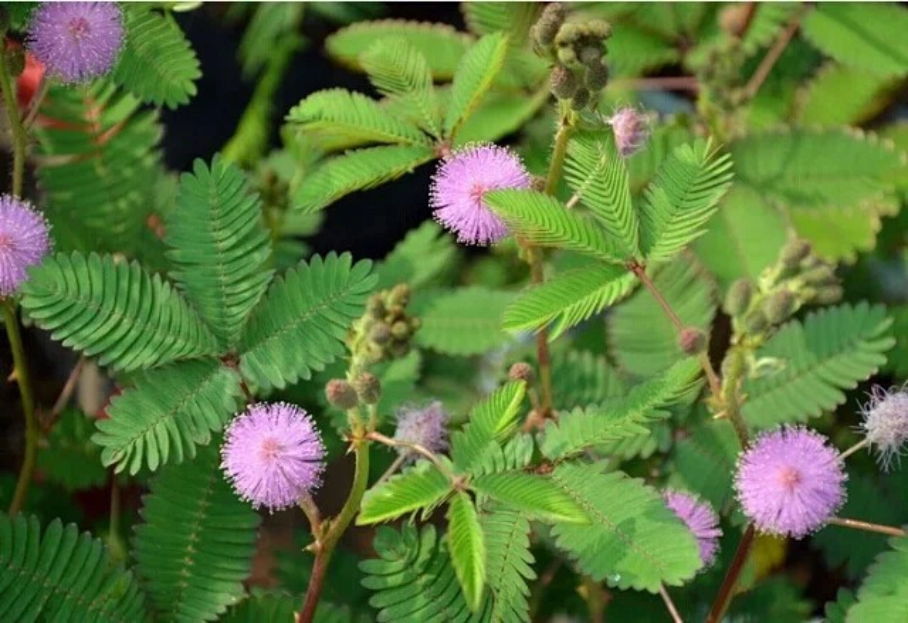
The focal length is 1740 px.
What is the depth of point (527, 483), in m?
0.309
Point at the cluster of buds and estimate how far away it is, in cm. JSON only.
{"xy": [781, 291], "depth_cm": 34.1}
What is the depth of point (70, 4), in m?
0.344
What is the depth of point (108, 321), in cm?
32.5
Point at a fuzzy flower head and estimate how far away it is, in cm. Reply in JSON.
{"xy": [790, 481], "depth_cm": 31.2}
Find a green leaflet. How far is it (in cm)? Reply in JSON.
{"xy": [114, 312], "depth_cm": 32.6}
